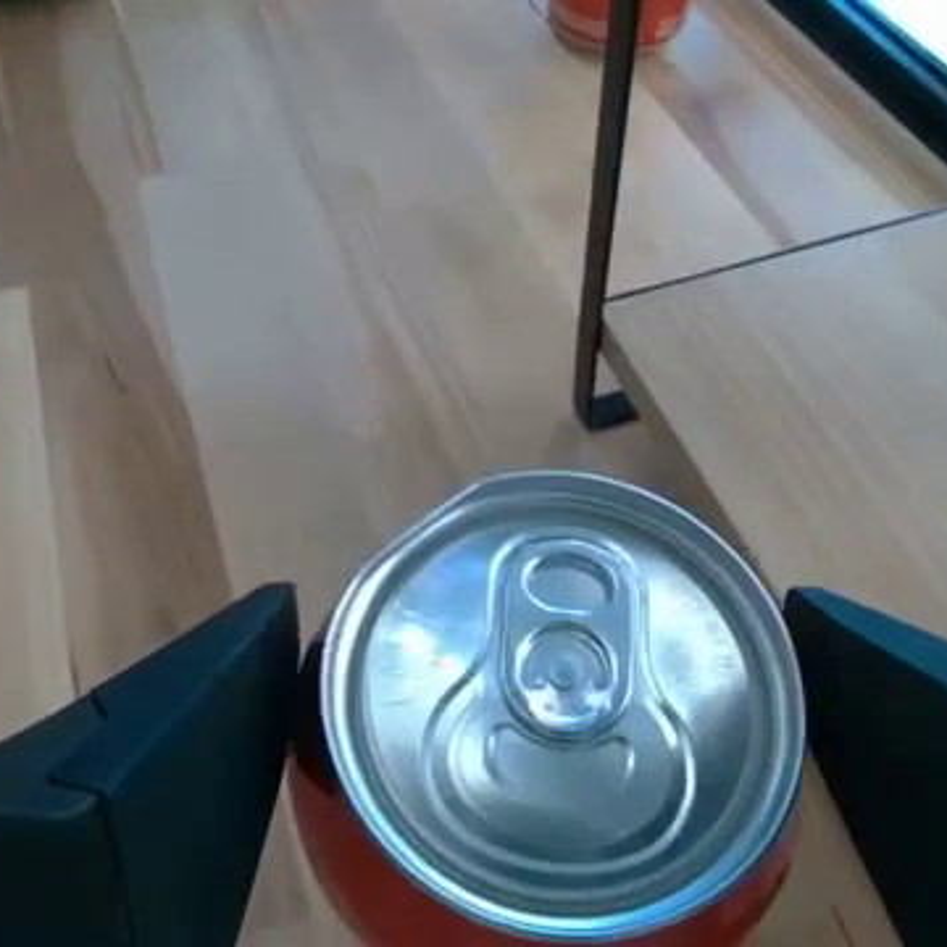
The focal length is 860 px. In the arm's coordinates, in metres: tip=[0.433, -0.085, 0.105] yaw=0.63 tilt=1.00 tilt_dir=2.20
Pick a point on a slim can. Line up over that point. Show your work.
Slim can: pixel (551, 727)
Spot straight below the gripper: (562, 622)
Offset right in the image ≈ -0.003 m
Offset up in the image ≈ -0.018 m
Image right, in the arm's axes = (cos(yaw), sin(yaw)) = (cos(0.63), sin(0.63)) = (0.808, 0.589)
Image up, in the arm's axes = (-sin(yaw), cos(yaw)) = (-0.589, 0.808)
Move = offset right · image right + offset up · image up = -0.003 · (0.808, 0.589) + (-0.018) · (-0.589, 0.808) = (0.008, -0.016) m
Goal = tip + move = (0.433, -0.085) + (0.008, -0.016) = (0.441, -0.101) m
Length of the move = √(0.008² + (-0.016)²) = 0.018 m
Lined up to begin with (within 0.02 m)? 0.018 < 0.02, so yes
